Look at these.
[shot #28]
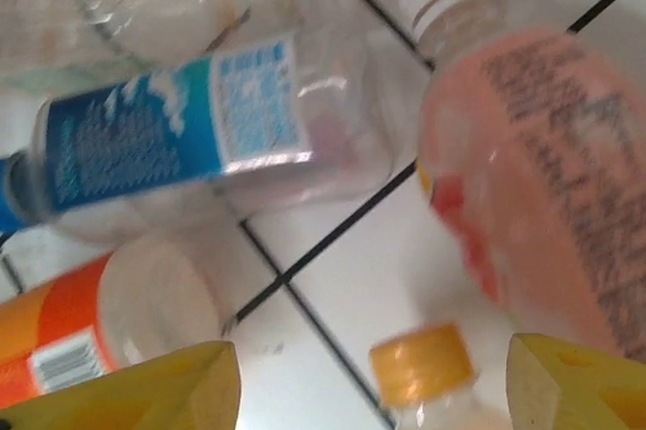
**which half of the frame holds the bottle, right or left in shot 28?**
right

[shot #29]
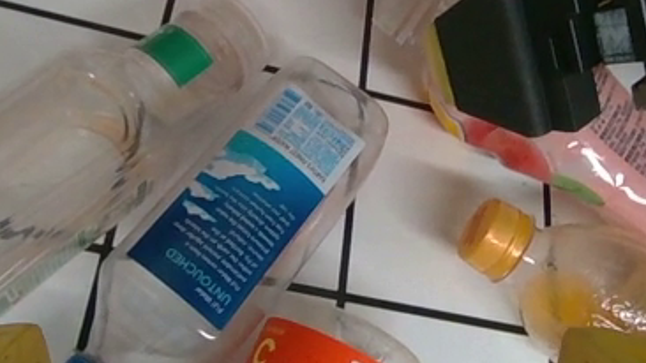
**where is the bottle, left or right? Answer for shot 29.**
left

